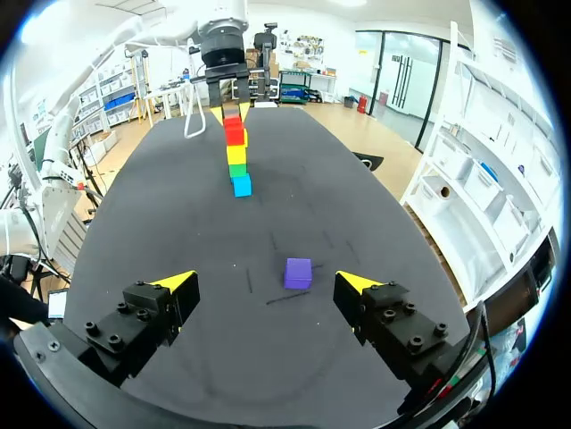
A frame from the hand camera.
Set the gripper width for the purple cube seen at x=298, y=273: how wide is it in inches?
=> 1.3 in
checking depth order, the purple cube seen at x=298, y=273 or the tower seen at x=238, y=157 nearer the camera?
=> the purple cube
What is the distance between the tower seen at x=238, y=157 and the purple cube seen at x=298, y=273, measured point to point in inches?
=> 8.2 in
